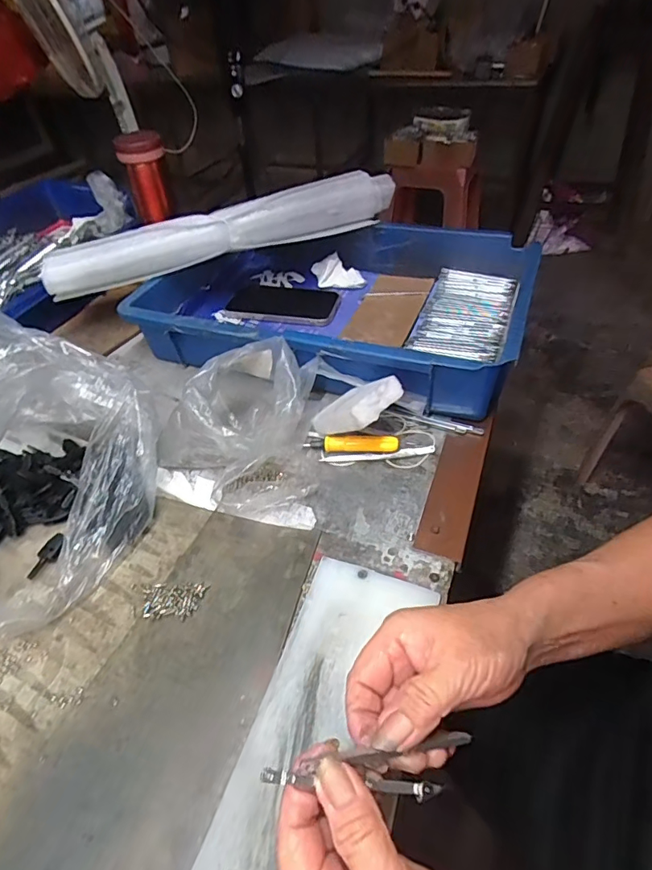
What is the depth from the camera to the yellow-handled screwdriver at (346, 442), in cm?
46.7
